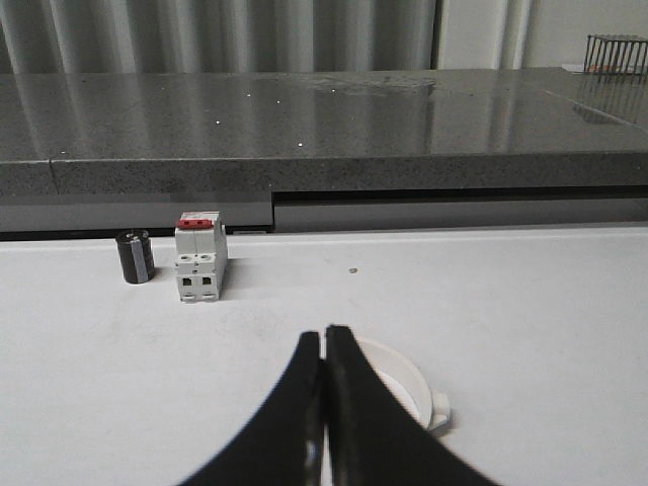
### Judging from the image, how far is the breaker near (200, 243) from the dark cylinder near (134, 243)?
~7.2 centimeters

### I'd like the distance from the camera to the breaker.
It's roughly 45.3 centimeters from the lens.

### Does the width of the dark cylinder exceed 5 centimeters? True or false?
false

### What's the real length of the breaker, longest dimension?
Estimated 8.2 centimeters.

